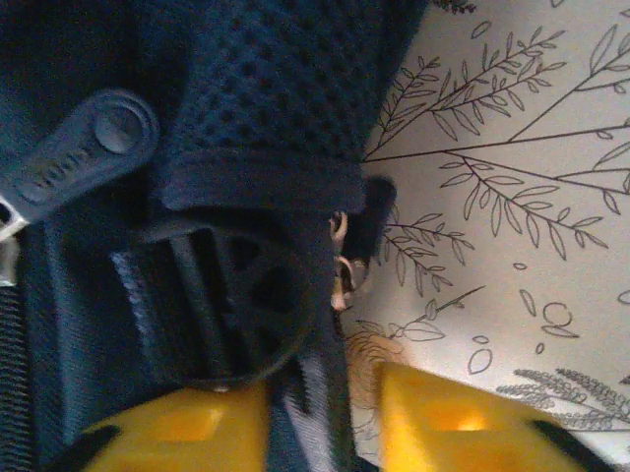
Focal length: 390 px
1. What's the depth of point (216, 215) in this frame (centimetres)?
7.4 centimetres.
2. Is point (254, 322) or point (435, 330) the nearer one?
Point (254, 322).
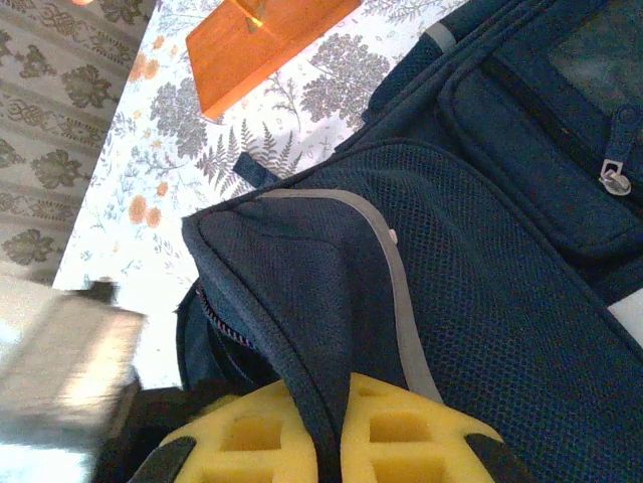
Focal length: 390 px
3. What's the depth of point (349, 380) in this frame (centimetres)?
8.2 centimetres.
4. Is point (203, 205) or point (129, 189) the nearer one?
Point (203, 205).
